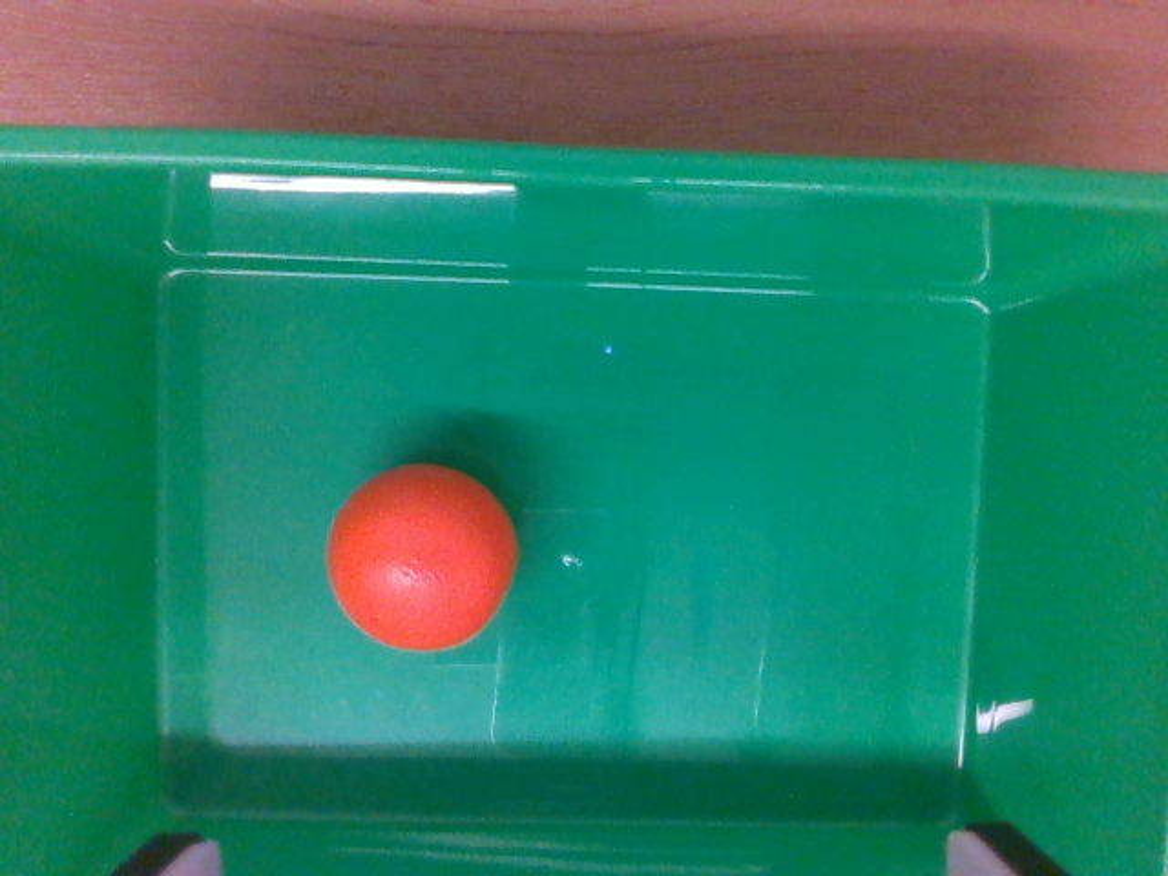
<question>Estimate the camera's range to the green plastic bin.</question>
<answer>47.4 centimeters</answer>
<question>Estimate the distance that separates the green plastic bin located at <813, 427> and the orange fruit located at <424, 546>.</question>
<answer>17.5 centimeters</answer>
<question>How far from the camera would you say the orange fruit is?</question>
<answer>40.8 centimeters</answer>
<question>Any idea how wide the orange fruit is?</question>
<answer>7.0 centimeters</answer>
